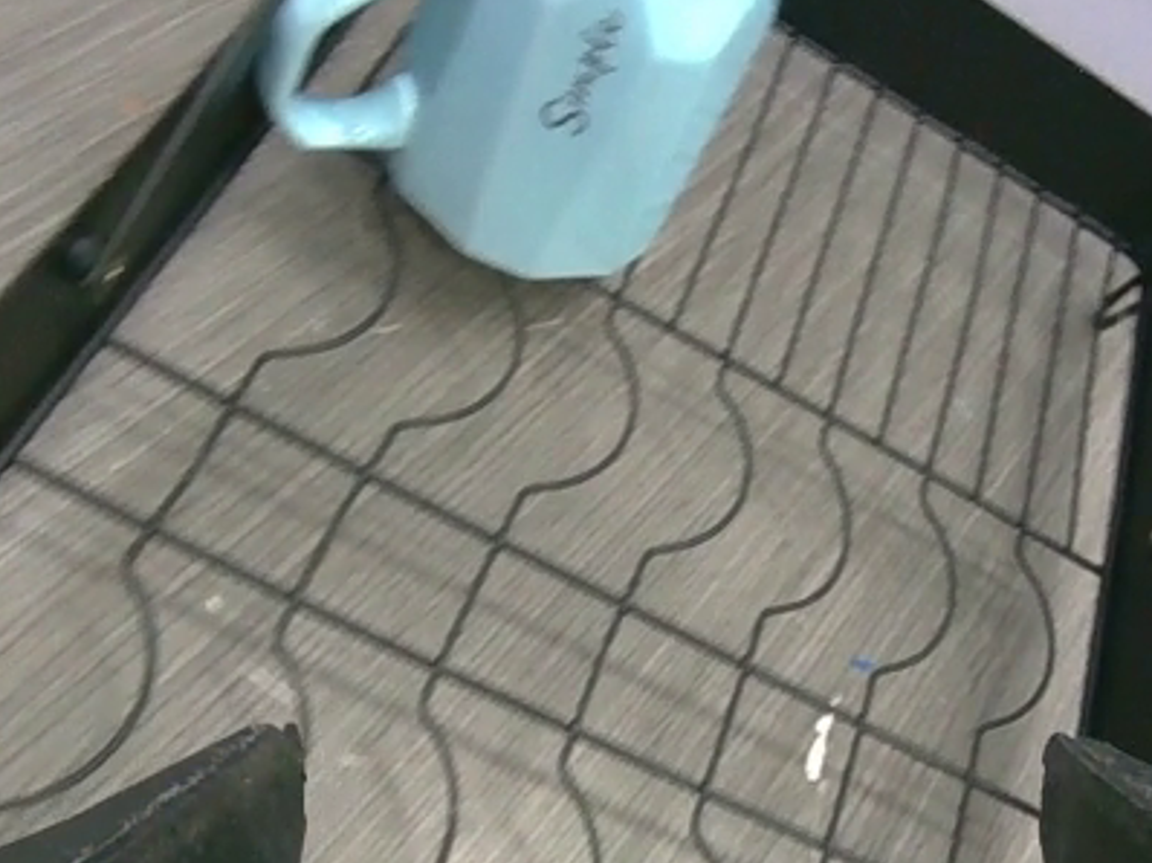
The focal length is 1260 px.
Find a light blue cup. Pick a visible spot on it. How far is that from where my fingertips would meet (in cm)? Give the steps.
Where the fingertips would meet: at (670, 767), depth ≈ 14.9 cm
Light blue cup: at (594, 13), depth ≈ 27.0 cm
Ahead = object depth - fingertip depth = 27.0 - 14.9 = 12.1 cm
Right of the fingertips ≈ -1.8 cm
Down from the fingertips ≈ -14.9 cm
Total distance = sqrt(ahead^2 + right^2 + down^2) = sqrt(12.1^2 + (-1.8)^2 + (-14.9)^2) = 19.3 cm
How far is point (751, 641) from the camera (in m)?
0.356
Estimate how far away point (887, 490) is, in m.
0.394
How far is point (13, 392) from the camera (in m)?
0.256
